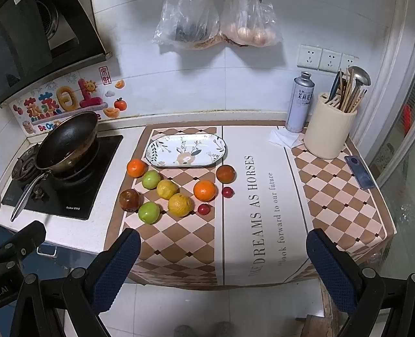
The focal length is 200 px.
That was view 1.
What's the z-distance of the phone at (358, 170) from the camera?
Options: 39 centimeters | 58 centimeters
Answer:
58 centimeters
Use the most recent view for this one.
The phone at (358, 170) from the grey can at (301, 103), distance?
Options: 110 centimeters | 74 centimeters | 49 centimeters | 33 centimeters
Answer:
33 centimeters
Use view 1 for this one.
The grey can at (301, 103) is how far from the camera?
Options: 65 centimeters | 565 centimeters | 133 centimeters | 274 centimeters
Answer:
65 centimeters
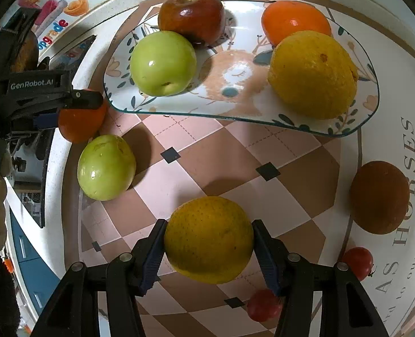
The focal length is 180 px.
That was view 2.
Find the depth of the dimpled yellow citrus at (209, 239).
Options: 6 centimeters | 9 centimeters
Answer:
9 centimeters
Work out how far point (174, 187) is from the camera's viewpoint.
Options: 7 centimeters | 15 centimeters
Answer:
15 centimeters
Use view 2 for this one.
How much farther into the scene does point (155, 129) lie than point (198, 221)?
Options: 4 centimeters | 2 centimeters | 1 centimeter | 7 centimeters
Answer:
7 centimeters
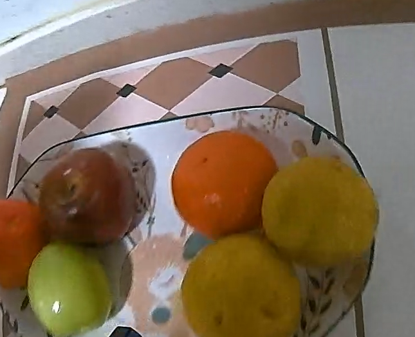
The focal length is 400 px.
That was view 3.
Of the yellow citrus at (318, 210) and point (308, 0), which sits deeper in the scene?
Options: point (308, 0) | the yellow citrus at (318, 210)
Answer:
point (308, 0)
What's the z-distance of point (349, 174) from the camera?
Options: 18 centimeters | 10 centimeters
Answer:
18 centimeters
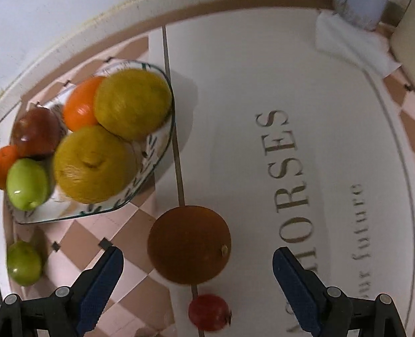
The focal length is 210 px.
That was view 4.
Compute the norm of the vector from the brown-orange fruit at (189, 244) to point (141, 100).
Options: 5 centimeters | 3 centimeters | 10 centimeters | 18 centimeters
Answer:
10 centimeters
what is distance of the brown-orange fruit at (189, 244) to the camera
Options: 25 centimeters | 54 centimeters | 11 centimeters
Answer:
11 centimeters
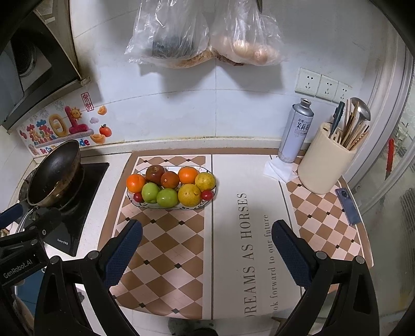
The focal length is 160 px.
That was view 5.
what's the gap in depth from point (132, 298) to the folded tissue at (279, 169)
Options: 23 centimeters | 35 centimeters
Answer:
23 centimeters
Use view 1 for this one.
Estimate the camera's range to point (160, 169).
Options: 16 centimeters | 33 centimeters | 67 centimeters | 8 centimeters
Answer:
67 centimeters
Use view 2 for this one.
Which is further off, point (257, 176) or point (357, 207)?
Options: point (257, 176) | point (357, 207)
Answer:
point (257, 176)
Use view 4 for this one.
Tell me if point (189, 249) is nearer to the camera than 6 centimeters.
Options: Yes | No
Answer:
No
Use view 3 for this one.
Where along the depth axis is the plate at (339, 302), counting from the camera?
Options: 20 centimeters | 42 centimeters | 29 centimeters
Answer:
20 centimeters
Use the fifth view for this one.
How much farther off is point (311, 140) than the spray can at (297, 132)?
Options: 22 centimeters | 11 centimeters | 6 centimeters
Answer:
11 centimeters
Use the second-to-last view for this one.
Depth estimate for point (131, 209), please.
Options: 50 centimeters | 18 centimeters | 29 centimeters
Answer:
18 centimeters
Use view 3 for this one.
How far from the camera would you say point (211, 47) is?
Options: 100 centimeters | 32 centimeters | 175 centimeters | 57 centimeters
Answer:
32 centimeters
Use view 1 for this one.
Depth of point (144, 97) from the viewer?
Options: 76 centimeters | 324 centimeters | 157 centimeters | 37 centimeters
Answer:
76 centimeters
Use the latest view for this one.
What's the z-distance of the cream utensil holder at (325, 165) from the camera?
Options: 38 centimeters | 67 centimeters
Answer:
38 centimeters
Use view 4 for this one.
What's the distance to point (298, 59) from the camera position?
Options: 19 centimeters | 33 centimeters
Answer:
19 centimeters
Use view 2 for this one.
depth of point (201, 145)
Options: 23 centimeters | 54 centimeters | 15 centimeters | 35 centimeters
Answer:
15 centimeters
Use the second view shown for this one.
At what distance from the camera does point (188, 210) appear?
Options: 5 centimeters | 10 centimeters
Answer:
10 centimeters
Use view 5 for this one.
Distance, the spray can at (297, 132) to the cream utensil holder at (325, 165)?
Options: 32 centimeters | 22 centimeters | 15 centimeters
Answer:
15 centimeters
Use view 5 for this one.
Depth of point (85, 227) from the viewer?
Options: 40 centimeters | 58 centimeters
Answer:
40 centimeters
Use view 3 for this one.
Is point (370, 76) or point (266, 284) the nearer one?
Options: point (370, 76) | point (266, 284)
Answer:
point (266, 284)
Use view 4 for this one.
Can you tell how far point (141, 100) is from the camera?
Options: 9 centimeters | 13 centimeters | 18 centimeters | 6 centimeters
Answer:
13 centimeters
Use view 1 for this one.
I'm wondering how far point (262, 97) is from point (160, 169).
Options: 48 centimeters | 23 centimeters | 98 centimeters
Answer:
48 centimeters
